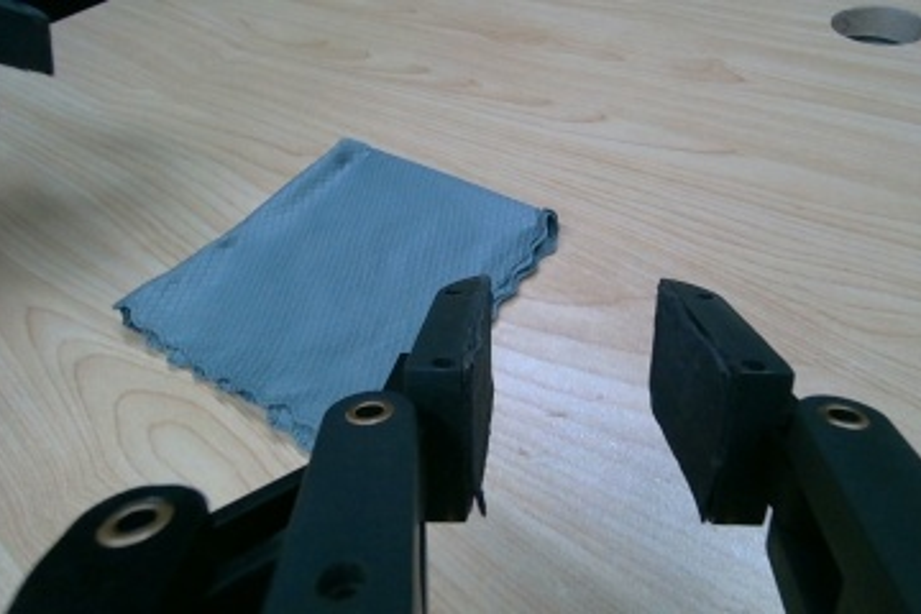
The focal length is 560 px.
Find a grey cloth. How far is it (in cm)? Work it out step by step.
Pixel: (287, 313)
Endpoints: (207, 380), (466, 184)
Size in the image = √((466 - 207)² + (380 - 184)²) = 325 px
Real size ≈ 12.7 cm
Distance = focal length × real size / size in the image = 560 × 12.7 / 325 = 21.9 cm
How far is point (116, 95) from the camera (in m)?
0.344
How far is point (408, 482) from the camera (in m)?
0.060
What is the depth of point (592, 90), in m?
0.293
